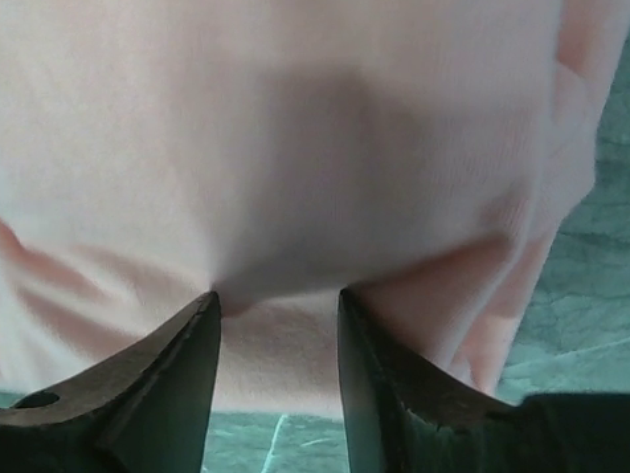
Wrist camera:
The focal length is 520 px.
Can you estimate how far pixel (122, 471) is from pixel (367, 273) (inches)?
approximately 3 in
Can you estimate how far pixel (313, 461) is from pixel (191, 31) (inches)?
approximately 8 in
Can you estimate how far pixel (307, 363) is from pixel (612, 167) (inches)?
approximately 4 in
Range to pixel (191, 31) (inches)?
approximately 4 in
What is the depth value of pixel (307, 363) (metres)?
approximately 0.16 m
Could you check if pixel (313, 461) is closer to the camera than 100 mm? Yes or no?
no
